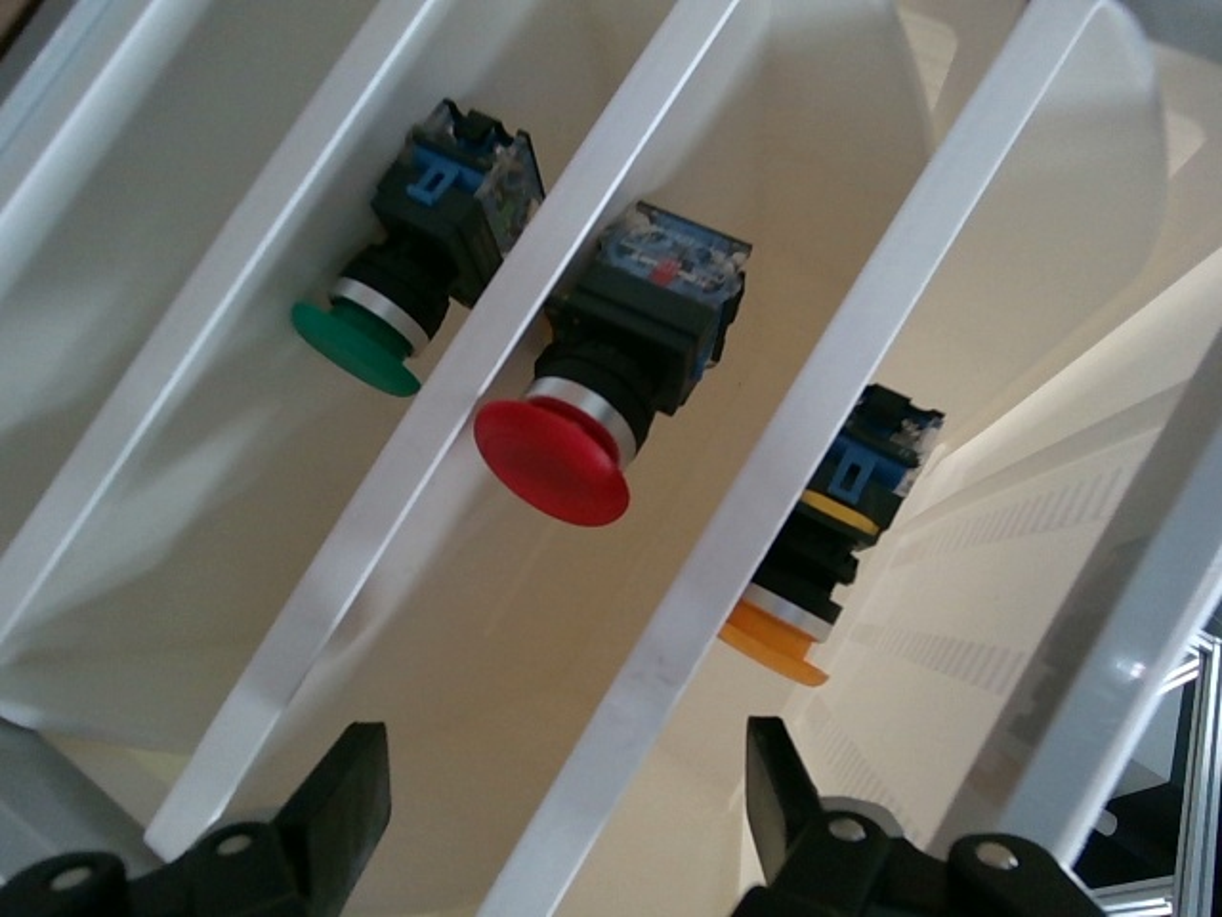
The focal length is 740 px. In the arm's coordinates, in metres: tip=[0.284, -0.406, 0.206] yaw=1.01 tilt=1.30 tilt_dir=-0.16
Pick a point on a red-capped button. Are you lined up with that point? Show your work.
Red-capped button: pixel (548, 449)
Going straight down, the gripper lands at: (197, 471)
Error right in the picture ~ 0.045 m
Error up in the picture ~ 0.034 m
Picture right, in the arm's axes = (cos(yaw), sin(yaw)) = (cos(1.01), sin(1.01)) = (0.532, 0.847)
Picture up, in the arm's axes = (-sin(yaw), cos(yaw)) = (-0.847, 0.532)
Move = error right * picture right + error up * picture up = 0.045 * (0.532, 0.847) + 0.034 * (-0.847, 0.532) = (-0.005, 0.056) m
New position = tip + move = (0.284, -0.406) + (-0.005, 0.056) = (0.279, -0.350) m
Distance to move = sqrt((-0.005)**2 + 0.056**2) = 0.056 m
Lined up (within 0.02 m)? 0.056 >= 0.02, so no
